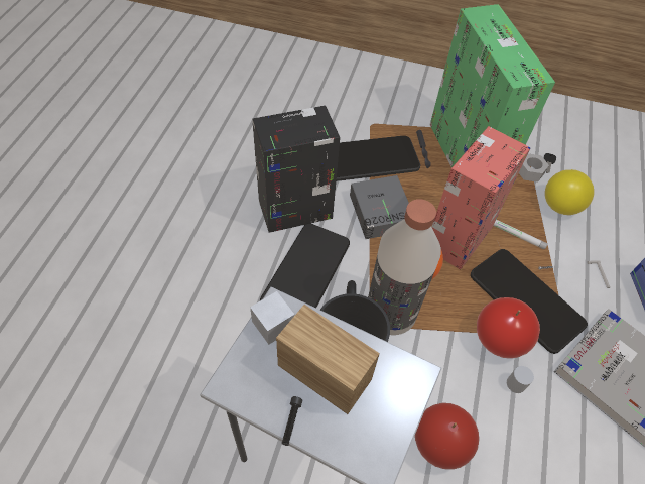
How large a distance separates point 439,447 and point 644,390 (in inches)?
10.97

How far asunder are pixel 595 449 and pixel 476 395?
0.469ft

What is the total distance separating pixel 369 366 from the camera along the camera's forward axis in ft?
1.363

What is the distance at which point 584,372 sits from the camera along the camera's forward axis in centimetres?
68.6

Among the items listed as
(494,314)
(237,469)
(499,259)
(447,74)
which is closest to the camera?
(237,469)

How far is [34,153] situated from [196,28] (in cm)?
39.2

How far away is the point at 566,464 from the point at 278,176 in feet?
1.571

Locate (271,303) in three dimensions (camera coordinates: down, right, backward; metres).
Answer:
(0.051, -0.043, -0.473)

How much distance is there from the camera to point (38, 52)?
39.91 inches

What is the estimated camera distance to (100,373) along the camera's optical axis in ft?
2.228

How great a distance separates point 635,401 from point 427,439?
268 millimetres

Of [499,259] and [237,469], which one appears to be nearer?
[237,469]

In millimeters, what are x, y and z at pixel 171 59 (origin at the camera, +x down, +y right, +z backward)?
(-328, -272, -1018)

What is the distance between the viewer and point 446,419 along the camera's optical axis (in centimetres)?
60.0

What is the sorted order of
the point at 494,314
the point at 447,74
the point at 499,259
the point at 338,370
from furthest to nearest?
the point at 447,74, the point at 499,259, the point at 494,314, the point at 338,370

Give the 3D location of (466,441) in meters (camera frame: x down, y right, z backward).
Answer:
(0.209, 0.151, -0.592)

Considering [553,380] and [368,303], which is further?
[553,380]

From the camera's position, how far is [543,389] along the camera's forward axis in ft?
2.264

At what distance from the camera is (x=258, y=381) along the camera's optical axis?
461 millimetres

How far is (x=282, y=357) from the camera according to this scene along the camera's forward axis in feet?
1.470

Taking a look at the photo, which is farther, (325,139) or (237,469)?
(325,139)

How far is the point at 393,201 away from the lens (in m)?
0.812

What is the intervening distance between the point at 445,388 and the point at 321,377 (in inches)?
12.23
